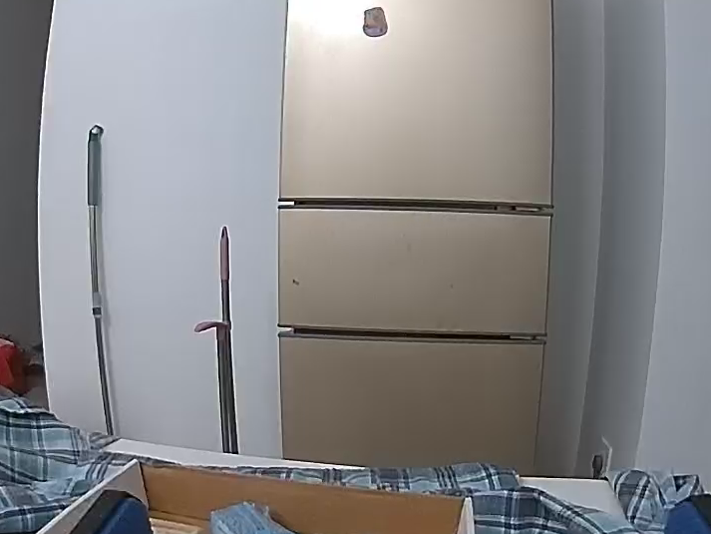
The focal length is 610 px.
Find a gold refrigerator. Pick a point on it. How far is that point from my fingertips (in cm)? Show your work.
Where the fingertips would meet: at (407, 488), depth ≈ 12.9 cm
Gold refrigerator: at (418, 69), depth ≈ 108.9 cm
Forward = object depth - fingertip depth = 108.9 - 12.9 = 96.0 cm
Right of the fingertips ≈ 2.9 cm
Down from the fingertips ≈ -50.7 cm
Total distance = √(forward² + right² + down²) = √(96.0² + 2.9² + (-50.7)²) = 108.6 cm
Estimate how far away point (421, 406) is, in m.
1.202
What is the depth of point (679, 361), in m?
1.247
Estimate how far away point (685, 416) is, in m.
1.269
